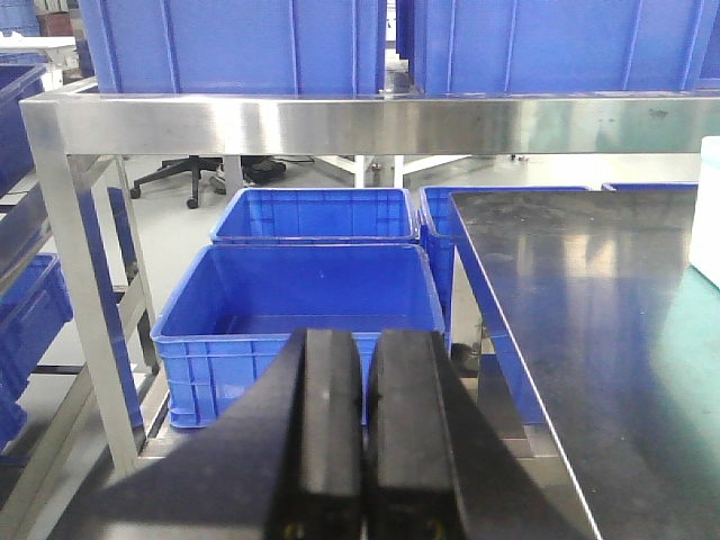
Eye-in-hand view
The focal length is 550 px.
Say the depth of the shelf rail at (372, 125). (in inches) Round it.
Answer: 23
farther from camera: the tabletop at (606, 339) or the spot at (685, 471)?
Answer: tabletop at (606, 339)
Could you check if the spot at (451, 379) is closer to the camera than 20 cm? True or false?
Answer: true
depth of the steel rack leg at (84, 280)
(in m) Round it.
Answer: 0.67
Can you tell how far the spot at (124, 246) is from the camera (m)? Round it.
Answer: 1.31
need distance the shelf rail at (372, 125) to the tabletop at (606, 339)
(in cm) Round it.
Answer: 32
